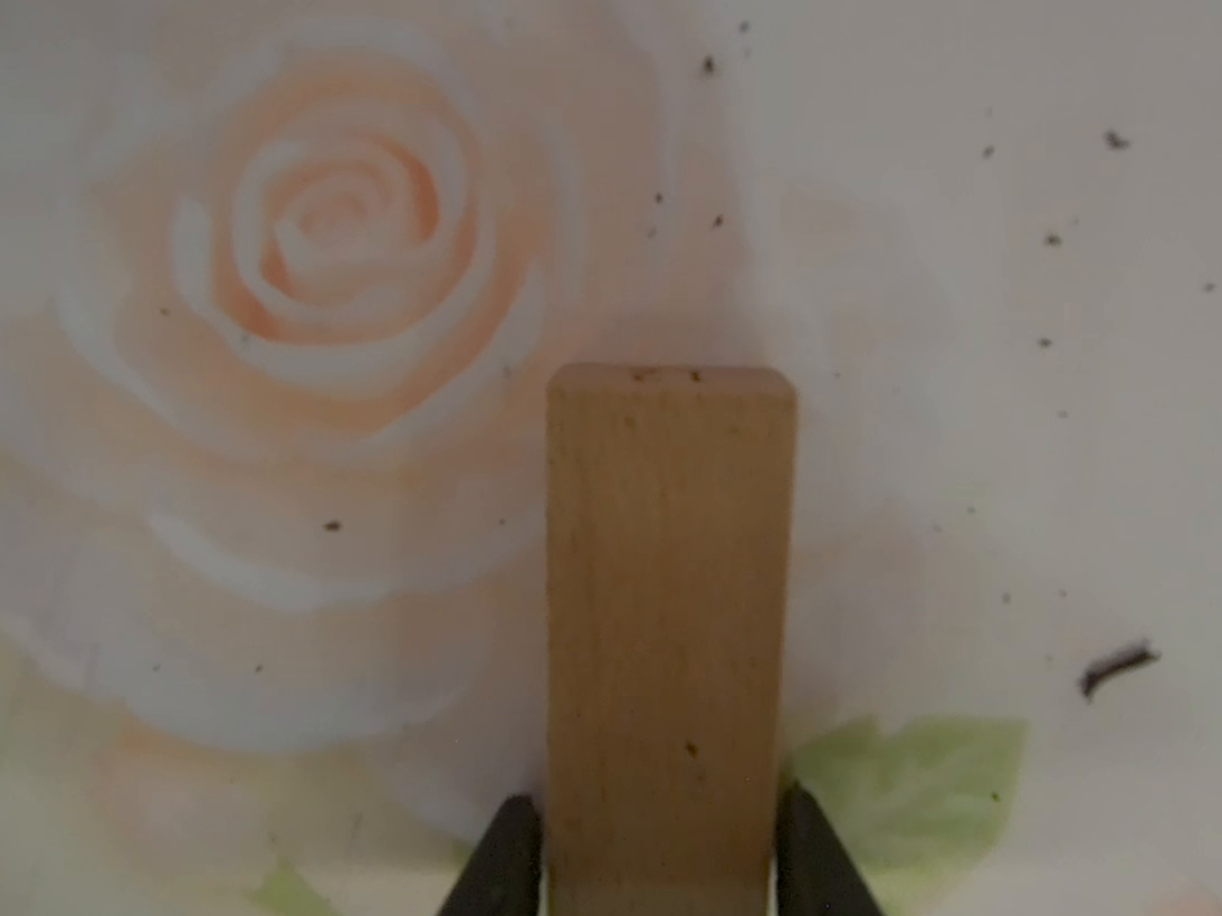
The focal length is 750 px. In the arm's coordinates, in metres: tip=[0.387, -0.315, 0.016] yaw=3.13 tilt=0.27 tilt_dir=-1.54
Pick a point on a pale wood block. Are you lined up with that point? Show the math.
Pale wood block: pixel (666, 578)
Spot straight below the gripper: (665, 839)
Offset right in the image ≈ 0.001 m
Offset up in the image ≈ 0.038 m
Image right, in the arm's axes = (cos(yaw), sin(yaw)) = (cos(3.13), sin(3.13)) = (-1.000, 0.012)
Image up, in the arm's axes = (-sin(yaw), cos(yaw)) = (-0.012, -1.000)
Move = offset right × image right + offset up × image up = 0.001 × (-1.000, 0.012) + 0.038 × (-0.012, -1.000) = (-0.001, -0.038) m
Target = tip + move = (0.387, -0.315) + (-0.001, -0.038) = (0.386, -0.353) m
Distance to move = √((-0.001)² + (-0.038)²) = 0.038 m
Lined up (within 0.02 m)? 0.038 ≥ 0.02, so no
